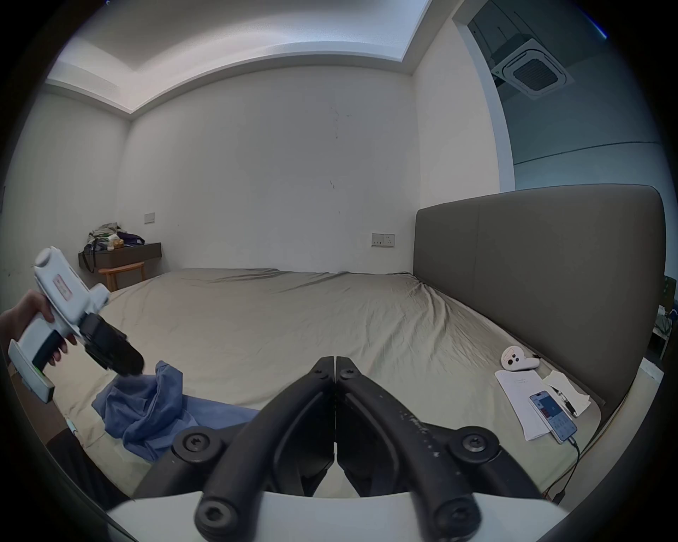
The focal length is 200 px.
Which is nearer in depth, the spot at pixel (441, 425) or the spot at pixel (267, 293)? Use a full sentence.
When the spot at pixel (441, 425) and the spot at pixel (267, 293) are compared by distance to the camera, the closer is the spot at pixel (441, 425).
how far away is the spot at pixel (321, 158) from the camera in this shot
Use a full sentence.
Along the camera's viewing axis, the spot at pixel (321, 158) is 52.9 inches out.
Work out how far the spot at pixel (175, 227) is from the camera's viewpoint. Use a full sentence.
In this image, the depth of the spot at pixel (175, 227) is roughly 54.6 inches.
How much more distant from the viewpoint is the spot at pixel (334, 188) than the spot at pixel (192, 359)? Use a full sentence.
How much farther the spot at pixel (334, 188) is than the spot at pixel (192, 359) from the camera: 39.5 inches.
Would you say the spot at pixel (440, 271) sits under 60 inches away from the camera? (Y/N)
Y
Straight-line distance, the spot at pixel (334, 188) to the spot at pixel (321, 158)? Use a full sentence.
The spot at pixel (321, 158) lies at a distance from the spot at pixel (334, 188) of about 10.1 inches.
